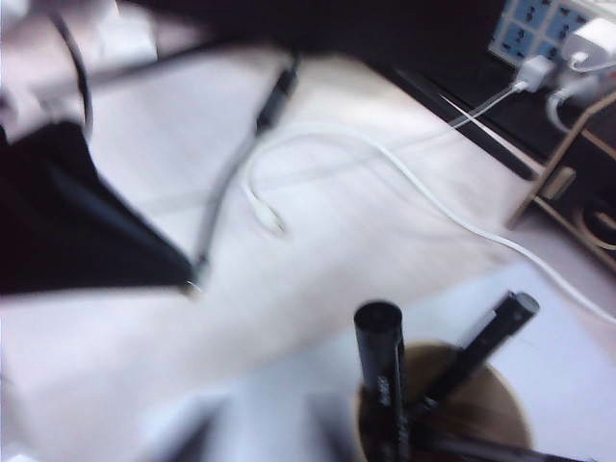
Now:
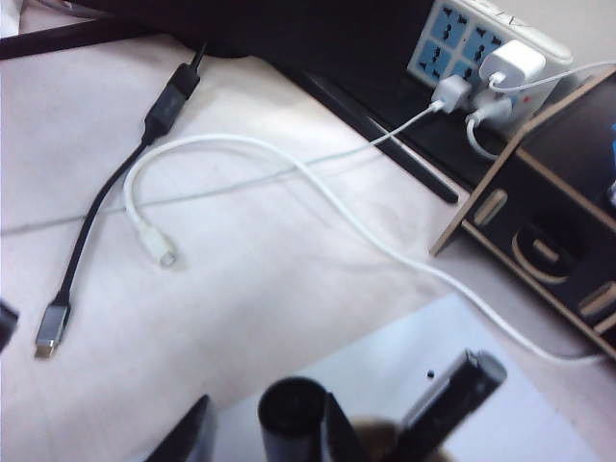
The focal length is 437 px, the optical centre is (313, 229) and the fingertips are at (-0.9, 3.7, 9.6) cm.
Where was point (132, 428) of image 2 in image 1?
[254, 349]
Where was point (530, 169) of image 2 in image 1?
[596, 149]
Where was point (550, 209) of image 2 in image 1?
[614, 184]
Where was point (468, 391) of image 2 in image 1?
[508, 320]
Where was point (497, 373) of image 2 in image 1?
[531, 306]
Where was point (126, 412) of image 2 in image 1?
[251, 338]
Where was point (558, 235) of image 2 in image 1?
out of view
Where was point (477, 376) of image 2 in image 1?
[515, 308]
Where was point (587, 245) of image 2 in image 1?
out of view
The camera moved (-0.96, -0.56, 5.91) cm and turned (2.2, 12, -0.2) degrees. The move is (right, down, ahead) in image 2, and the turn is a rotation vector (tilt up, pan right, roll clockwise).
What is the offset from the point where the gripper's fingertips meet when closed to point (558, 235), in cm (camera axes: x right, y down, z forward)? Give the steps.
Same point in image 1: out of view, so can't triangulate
Depth ~ 25.8 cm
Right of the camera = (x - centre x) * depth / focal length = (558 - 313) * 25.8 / 437 = 14.5 cm
Down from the camera = (y - centre y) * depth / focal length = (235 - 229) * 25.8 / 437 = 0.4 cm
From the fingertips = (right, down, depth) - fingertips = (14.5, 0.4, 25.8) - (-0.9, 3.7, 9.6) = (15.4, -3.3, 16.2) cm
Would the fingertips close on that exact spot? no
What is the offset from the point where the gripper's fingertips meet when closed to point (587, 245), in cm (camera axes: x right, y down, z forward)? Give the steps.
Same point in image 1: out of view, so can't triangulate
Depth ~ 24.9 cm
Right of the camera = (x - centre x) * depth / focal length = (587 - 313) * 24.9 / 437 = 15.6 cm
Down from the camera = (y - centre y) * depth / focal length = (245 - 229) * 24.9 / 437 = 0.9 cm
From the fingertips = (right, down, depth) - fingertips = (15.6, 0.9, 24.9) - (-0.9, 3.7, 9.6) = (16.5, -2.8, 15.3) cm
Would the fingertips close on that exact spot? no
